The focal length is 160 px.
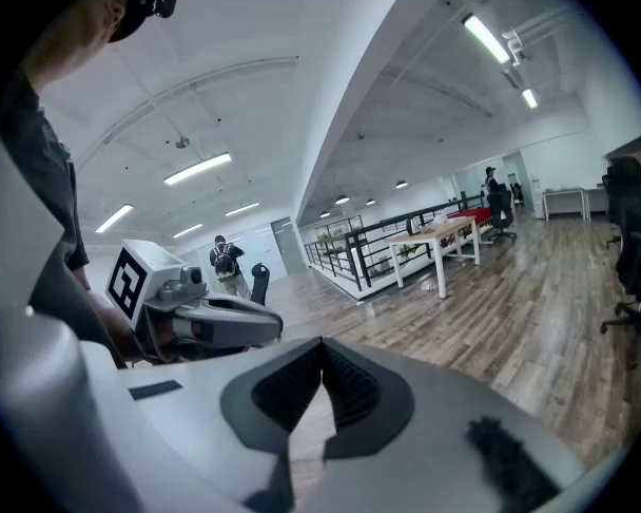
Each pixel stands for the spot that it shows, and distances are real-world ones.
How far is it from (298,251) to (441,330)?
4332mm

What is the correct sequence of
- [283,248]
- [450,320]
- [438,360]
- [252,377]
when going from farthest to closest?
[283,248], [450,320], [438,360], [252,377]

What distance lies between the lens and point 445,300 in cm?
148.7

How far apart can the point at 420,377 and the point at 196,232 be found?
6.341m

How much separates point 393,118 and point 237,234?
5351mm

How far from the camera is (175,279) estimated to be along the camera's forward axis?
0.457 feet

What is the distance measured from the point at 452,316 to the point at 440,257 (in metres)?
0.627

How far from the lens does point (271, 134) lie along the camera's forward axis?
101.09 inches

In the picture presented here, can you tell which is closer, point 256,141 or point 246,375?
point 246,375

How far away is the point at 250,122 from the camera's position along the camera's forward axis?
6.980ft

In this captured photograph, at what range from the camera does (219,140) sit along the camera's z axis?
7.438 feet

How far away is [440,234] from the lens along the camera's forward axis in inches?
56.93

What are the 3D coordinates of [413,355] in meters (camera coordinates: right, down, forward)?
(0.730, 0.776, 1.020)

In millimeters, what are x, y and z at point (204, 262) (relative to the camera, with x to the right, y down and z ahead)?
(-3922, 191, 4681)

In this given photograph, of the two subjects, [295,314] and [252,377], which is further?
[295,314]

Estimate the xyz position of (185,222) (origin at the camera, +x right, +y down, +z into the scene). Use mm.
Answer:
(-4763, -1207, 4566)

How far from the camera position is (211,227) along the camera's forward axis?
4.994 m

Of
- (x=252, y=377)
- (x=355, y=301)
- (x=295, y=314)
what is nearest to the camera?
(x=252, y=377)

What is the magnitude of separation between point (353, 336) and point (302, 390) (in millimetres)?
1694

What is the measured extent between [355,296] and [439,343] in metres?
1.476

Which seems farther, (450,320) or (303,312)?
(303,312)

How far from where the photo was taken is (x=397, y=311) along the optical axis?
1.681 m

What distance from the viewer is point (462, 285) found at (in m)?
1.583
